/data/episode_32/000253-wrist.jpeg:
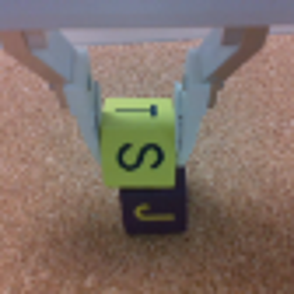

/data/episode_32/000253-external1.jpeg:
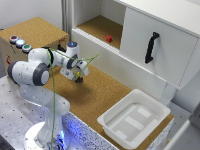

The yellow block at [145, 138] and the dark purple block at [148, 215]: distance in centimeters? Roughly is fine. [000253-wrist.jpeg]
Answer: 5
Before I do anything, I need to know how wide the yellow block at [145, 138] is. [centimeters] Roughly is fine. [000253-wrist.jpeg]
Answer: 3
